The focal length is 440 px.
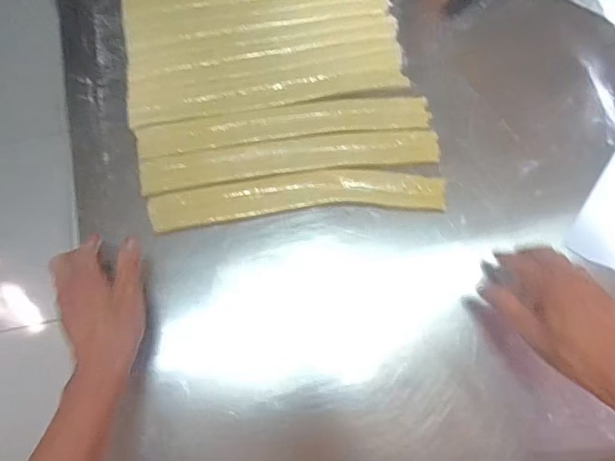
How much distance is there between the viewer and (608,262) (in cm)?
48.2

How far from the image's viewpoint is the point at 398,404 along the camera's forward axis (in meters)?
0.446

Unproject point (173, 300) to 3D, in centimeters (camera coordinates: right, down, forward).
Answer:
(-14.3, 7.5, 46.2)

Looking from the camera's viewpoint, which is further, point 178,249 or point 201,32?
point 201,32

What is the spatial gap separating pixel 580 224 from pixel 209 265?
42.4 cm

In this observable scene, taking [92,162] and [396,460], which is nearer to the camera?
[396,460]

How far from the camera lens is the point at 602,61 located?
57.0cm

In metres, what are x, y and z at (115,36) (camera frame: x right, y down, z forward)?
(-0.257, -0.260, 0.585)

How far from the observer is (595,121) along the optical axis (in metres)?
0.540

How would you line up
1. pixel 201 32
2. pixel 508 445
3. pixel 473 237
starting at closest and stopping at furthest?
pixel 508 445, pixel 473 237, pixel 201 32

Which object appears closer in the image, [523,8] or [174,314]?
[174,314]

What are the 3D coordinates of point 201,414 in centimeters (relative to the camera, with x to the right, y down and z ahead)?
(-10.6, 18.5, 43.7)

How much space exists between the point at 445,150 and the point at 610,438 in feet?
1.129

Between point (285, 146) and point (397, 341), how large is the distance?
0.839ft

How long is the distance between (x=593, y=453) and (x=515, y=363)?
106 millimetres

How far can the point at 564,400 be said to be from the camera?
1.447 ft

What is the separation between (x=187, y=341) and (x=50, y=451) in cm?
16.4

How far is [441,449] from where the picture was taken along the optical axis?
1.408 feet

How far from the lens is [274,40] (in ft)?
1.880

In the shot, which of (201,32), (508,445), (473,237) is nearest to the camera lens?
(508,445)

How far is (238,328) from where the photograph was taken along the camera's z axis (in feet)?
1.536

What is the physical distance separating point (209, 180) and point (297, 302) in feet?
0.565

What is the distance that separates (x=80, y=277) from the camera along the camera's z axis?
1.294 ft
